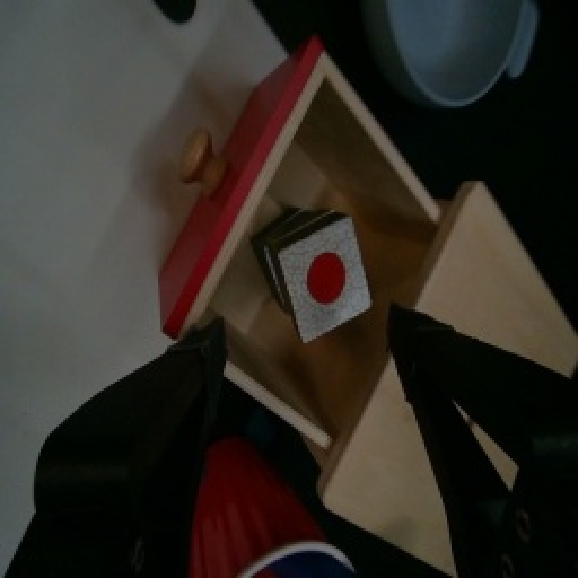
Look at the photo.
Say how far the sushi roll located at (314, 276) is from the spot at (504, 107). Report lengths in cm.
The direct distance between the sushi roll located at (314, 276) and the spot at (504, 107) works out to 29 cm.
Is the spot at (118, 290) nearer the camera than the spot at (504, 107) is? (yes/no)
yes
Compute the depth of the spot at (10, 391) in camera coordinates. Report lengths in cm.
The camera sees the spot at (10, 391) at a depth of 21 cm.
Depth of the sushi roll located at (314, 276) from the viewer, in cm?
Looking through the camera, the sushi roll located at (314, 276) is about 18 cm away.
Quick one: depth of the spot at (3, 204), in cm?
From the lens, the spot at (3, 204) is about 20 cm away.
